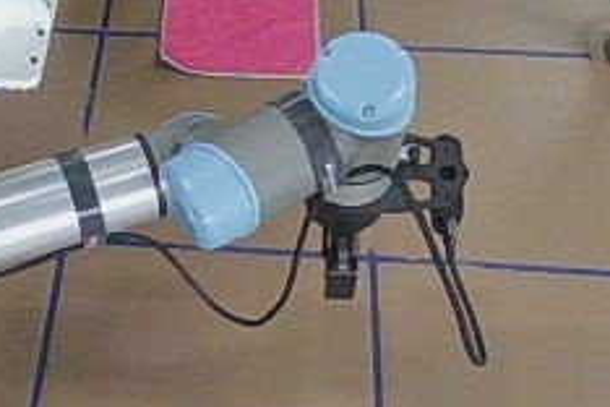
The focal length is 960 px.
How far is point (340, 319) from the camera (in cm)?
118.4
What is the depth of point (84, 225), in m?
0.79
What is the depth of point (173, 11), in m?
1.50
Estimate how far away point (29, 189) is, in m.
0.77
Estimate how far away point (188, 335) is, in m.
1.17
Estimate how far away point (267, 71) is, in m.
1.42
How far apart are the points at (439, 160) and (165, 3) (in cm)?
81.3
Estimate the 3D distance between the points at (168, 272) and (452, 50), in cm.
59.0
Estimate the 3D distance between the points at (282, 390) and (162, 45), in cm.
60.6
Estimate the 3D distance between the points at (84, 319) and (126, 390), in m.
0.11
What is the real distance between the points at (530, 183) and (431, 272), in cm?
21.8
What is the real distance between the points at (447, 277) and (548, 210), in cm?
19.1
